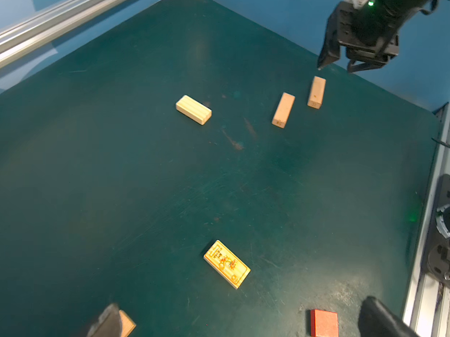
1. Is the printed plank rightward of where the gripper currently is? Write 1 for yes and 0 for no.
0
2. Project the fingertip-to-printed plank vector onto the approach axis: how long is it, in millimetres? Answer in a sentence.
Looking down the gripper's axis, the fingertips are behind the printed plank by 175mm.
